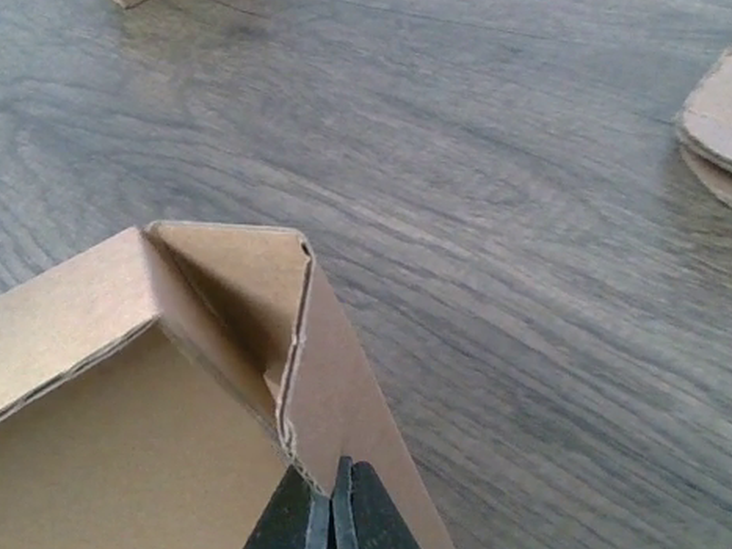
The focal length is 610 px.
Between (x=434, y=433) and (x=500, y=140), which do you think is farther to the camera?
(x=500, y=140)

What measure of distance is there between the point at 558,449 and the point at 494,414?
0.073ft

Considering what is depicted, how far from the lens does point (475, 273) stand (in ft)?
0.793

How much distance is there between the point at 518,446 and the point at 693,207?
0.119 meters

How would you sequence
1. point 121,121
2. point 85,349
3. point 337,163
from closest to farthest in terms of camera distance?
point 85,349, point 337,163, point 121,121

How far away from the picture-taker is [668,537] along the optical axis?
17.4 centimetres

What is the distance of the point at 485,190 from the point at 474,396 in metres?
0.097

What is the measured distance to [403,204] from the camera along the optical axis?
0.272 meters

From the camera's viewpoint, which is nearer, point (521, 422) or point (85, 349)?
point (85, 349)

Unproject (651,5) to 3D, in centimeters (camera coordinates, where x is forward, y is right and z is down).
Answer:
(32.5, 14.6, -13.8)

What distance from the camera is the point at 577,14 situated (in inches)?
13.10

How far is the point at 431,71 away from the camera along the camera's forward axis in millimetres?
328

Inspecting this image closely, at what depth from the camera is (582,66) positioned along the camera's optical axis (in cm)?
30.5

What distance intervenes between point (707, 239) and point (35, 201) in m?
0.325

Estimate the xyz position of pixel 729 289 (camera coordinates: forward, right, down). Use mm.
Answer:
(217, 124, 5)

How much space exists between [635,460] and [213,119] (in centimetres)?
26.8

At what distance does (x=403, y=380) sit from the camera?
21.9cm

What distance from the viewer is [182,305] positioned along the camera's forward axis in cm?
9.2

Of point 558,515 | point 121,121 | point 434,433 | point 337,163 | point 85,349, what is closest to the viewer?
point 85,349

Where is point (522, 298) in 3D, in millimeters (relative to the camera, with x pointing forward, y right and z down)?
(231, 57, 9)

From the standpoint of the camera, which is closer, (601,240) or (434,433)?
(434,433)

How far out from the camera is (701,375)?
201 millimetres

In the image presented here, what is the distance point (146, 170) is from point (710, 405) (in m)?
0.277
